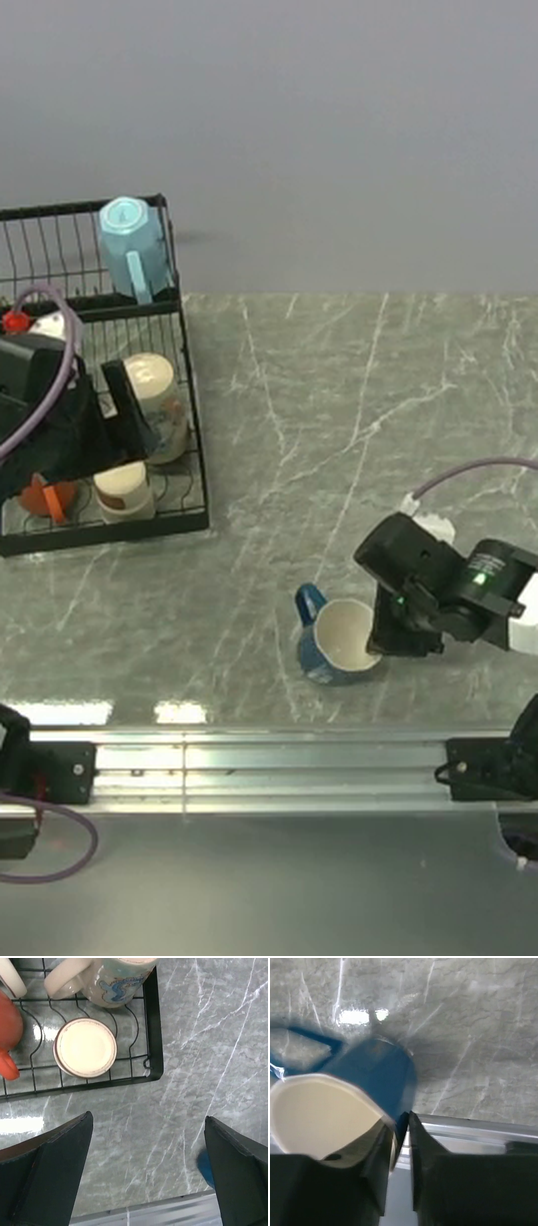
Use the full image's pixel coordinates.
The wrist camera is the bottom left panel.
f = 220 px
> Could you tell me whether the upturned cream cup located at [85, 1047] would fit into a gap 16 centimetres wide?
Yes
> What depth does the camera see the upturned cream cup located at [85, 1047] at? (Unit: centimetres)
Roughly 23.9 centimetres.
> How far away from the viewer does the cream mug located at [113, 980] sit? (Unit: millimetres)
About 228 millimetres.
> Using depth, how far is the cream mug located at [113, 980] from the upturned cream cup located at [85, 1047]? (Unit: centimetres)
I'd say 7.6 centimetres.
